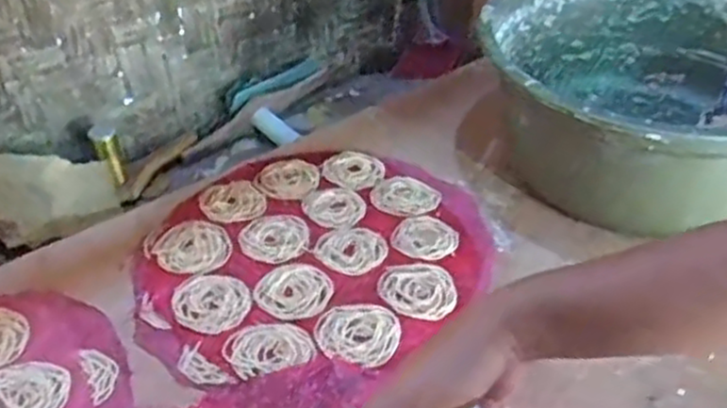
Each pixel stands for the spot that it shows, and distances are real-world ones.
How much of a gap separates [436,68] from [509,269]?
63.3 cm

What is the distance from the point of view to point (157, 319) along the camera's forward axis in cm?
71.4

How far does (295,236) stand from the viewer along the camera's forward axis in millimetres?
797

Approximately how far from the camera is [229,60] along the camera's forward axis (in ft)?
3.573

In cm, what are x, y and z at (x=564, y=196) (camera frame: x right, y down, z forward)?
(22.1, -0.8, 81.6)

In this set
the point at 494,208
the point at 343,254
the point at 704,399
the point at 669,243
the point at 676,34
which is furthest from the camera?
the point at 676,34

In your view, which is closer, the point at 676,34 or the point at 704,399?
the point at 704,399

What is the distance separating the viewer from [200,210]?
33.07 inches

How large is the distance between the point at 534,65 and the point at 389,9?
34.8cm

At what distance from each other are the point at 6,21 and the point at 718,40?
0.879 m

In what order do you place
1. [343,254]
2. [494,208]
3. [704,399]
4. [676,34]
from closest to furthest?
[704,399], [343,254], [494,208], [676,34]

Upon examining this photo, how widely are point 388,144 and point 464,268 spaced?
0.796 ft

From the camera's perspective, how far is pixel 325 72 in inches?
47.35

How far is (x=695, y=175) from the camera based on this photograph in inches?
28.29

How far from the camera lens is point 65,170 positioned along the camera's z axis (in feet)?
3.017

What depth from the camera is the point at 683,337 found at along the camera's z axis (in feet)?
1.352

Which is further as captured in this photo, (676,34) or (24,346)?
(676,34)

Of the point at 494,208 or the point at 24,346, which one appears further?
the point at 494,208

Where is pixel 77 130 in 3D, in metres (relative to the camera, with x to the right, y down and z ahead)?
(-0.372, -0.096, 0.977)

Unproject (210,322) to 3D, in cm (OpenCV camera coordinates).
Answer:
(-14.3, 11.1, 70.4)

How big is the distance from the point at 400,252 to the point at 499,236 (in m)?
0.119

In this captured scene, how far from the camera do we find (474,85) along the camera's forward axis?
1.019 metres

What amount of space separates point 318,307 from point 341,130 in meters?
0.338
